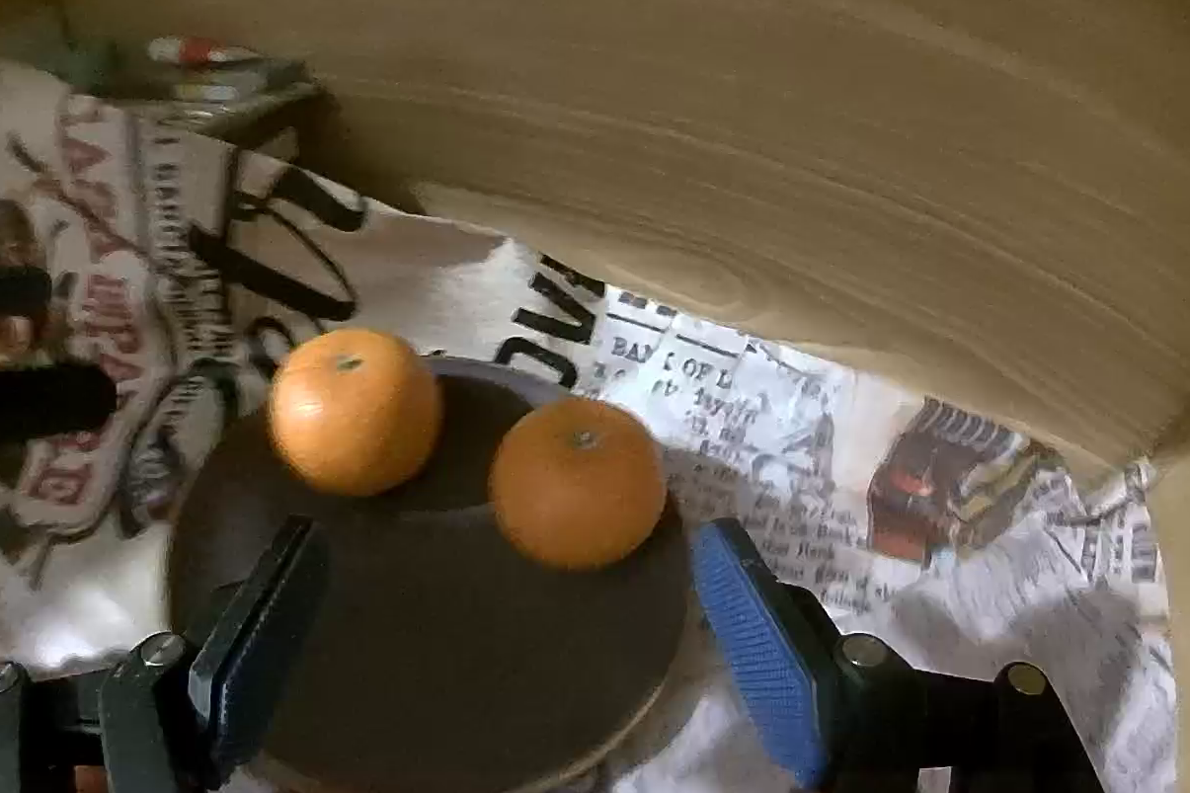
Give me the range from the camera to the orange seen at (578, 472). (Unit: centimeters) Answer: The orange seen at (578, 472) sits about 19.9 centimeters away.
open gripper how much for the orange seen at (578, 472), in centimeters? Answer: About 6.0 centimeters across.
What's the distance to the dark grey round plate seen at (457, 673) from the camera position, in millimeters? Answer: I'd estimate 186 millimeters.
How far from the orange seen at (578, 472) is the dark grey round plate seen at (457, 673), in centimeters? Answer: The distance is about 7.9 centimeters.
